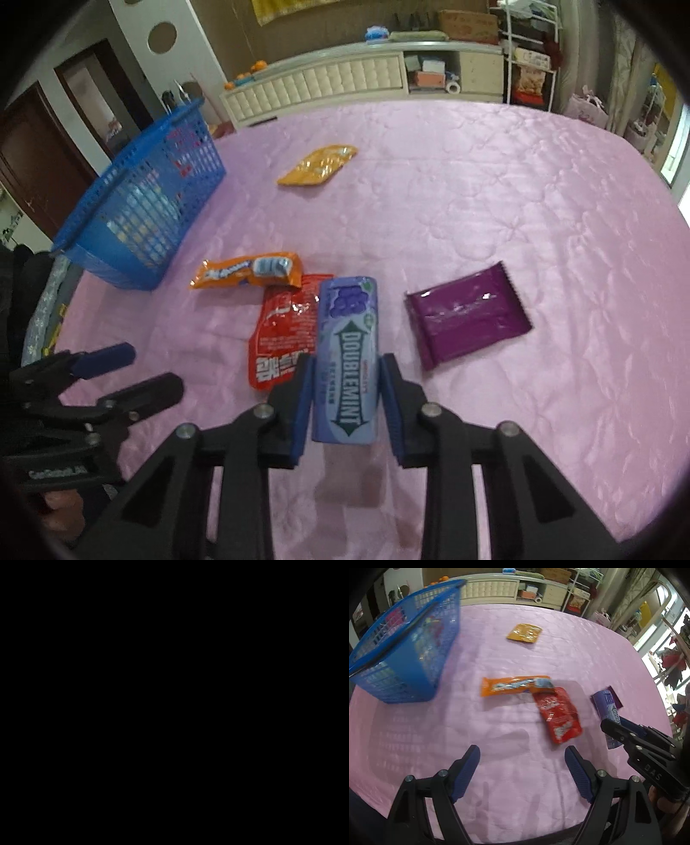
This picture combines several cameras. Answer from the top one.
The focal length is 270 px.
Would a ruler show the blue-violet Doublemint pack @ 349,327 as wider than 5cm? Yes or no?
Answer: No.
Which lies at the greater depth: the purple wrapper @ 468,320 or the red packet @ 284,327?
Answer: red packet
The blue-violet Doublemint pack @ 349,327 and the long orange candy pack @ 246,272: which one is nearer to the camera?
Answer: blue-violet Doublemint pack
